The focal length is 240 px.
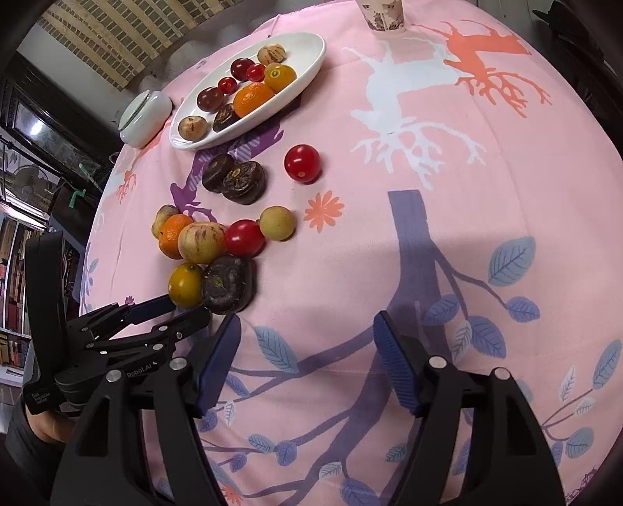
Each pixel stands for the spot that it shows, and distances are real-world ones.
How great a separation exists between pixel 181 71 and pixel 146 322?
118.4 cm

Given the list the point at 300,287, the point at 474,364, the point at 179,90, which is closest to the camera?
the point at 474,364

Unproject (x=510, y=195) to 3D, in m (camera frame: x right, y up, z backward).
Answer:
(0.143, 0.042, -0.121)

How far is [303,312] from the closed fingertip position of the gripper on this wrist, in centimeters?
3.5

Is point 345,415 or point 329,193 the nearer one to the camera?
point 345,415

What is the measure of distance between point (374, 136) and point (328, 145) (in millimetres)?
42

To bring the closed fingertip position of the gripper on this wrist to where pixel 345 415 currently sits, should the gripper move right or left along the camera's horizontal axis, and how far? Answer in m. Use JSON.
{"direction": "right", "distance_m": 0.023}

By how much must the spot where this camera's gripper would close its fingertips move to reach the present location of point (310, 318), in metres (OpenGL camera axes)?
(0.000, -0.008, -0.032)

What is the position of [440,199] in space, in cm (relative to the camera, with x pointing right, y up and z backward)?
(9.1, 3.8, -14.5)

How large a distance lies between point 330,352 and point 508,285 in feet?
0.42

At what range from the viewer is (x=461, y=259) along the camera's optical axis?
131 millimetres

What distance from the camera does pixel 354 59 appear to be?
0.22 m

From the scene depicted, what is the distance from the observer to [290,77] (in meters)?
0.21

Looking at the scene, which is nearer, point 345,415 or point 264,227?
point 345,415

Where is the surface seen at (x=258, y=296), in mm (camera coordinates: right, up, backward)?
(-39, -32, -181)

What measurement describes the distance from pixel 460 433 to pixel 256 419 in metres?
0.15

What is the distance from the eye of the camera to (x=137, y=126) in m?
0.34

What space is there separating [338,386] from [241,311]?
0.312ft

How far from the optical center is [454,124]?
0.15 m

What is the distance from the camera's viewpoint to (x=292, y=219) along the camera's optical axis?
177 millimetres

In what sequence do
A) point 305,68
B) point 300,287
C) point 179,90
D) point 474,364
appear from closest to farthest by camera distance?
1. point 474,364
2. point 300,287
3. point 305,68
4. point 179,90

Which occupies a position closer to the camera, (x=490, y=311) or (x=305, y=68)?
(x=490, y=311)

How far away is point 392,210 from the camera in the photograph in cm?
15.8

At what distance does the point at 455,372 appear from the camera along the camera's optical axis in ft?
0.22

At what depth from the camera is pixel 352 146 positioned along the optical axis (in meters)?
0.19

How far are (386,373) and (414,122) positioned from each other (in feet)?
0.64

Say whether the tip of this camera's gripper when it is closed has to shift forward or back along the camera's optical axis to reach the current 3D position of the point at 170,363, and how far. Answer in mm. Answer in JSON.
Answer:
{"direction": "back", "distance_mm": 58}
